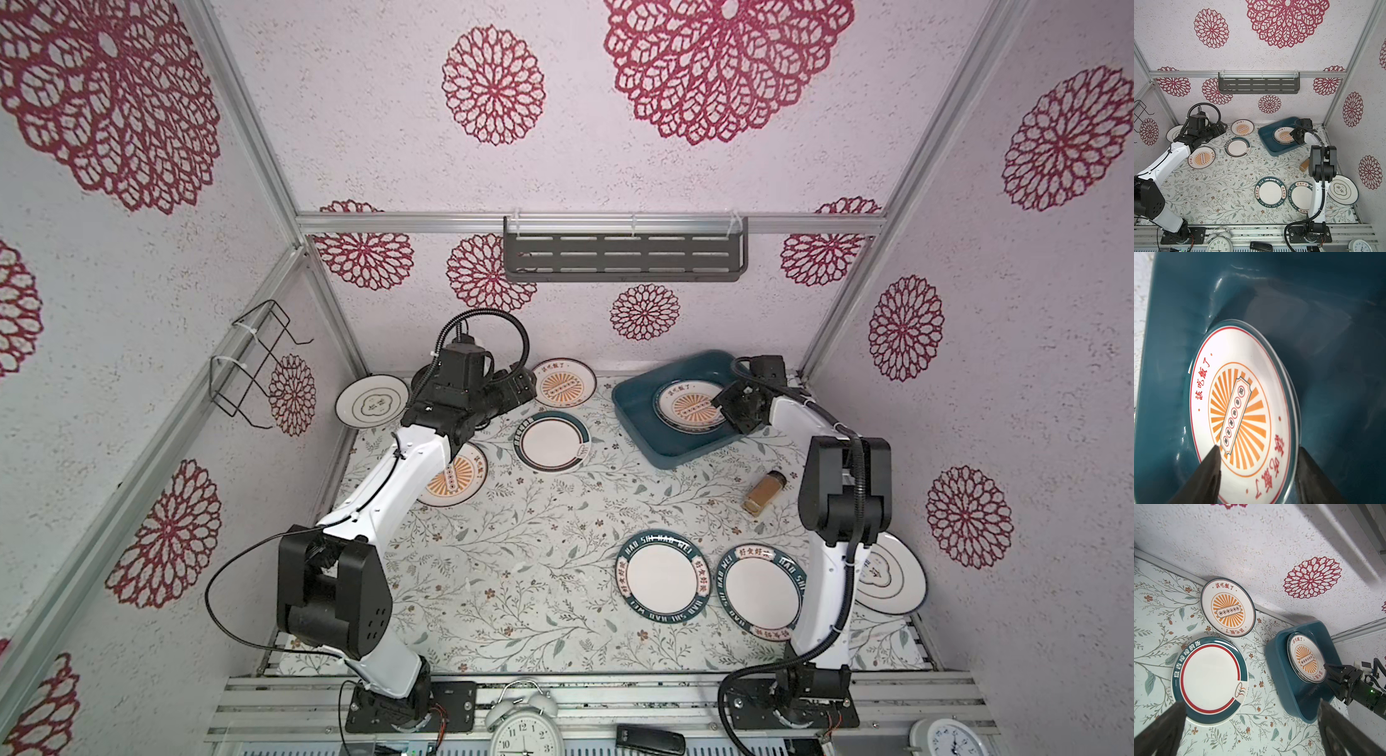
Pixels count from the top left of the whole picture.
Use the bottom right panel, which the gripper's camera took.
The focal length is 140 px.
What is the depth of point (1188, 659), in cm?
30.9
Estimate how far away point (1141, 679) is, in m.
0.26
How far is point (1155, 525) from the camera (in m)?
0.31
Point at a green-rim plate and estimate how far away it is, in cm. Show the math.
Pixel: (1210, 680)
Opposite edges: (1188, 645), (1233, 716)
Apparent span = √((1233 - 1188)² + (716 - 645)²) = 84 px
True span ≈ 18.0 cm
Distance = focal length × true span / apparent span = 140 × 18.0 / 84 = 30.0 cm
